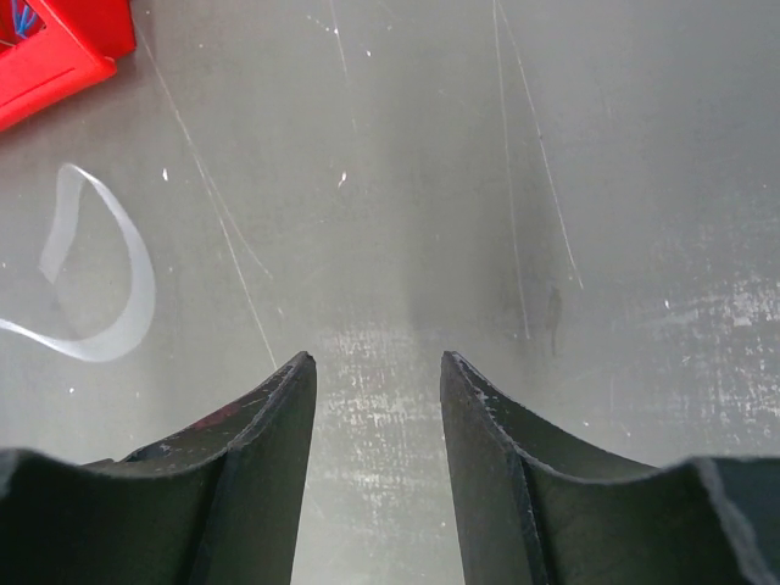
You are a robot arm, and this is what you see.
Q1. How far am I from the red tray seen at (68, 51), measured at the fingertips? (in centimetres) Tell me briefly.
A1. Something like 22.2 cm.

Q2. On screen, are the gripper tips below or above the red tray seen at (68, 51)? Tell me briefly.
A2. The gripper tips appear below the red tray seen at (68, 51) in the image.

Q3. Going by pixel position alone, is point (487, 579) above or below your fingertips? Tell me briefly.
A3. In the camera image, point (487, 579) is below the fingertips.

